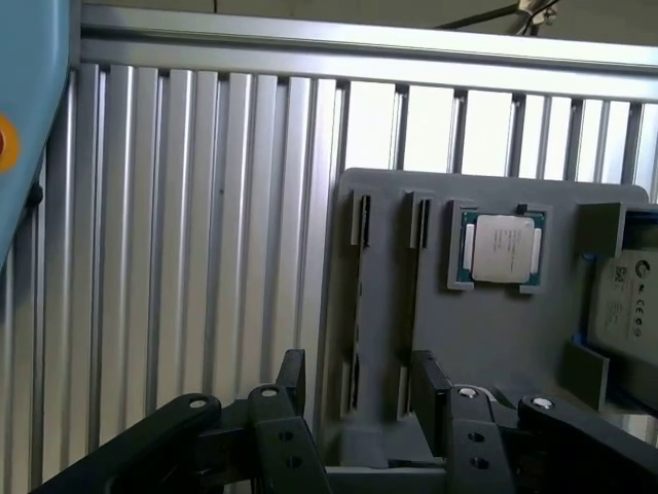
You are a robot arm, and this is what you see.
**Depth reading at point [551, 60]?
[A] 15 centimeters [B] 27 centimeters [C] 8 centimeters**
[B]

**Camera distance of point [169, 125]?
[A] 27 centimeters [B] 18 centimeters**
[A]

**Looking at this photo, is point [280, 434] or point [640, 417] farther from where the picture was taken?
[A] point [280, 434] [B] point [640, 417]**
[B]

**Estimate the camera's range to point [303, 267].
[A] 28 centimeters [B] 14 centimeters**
[A]

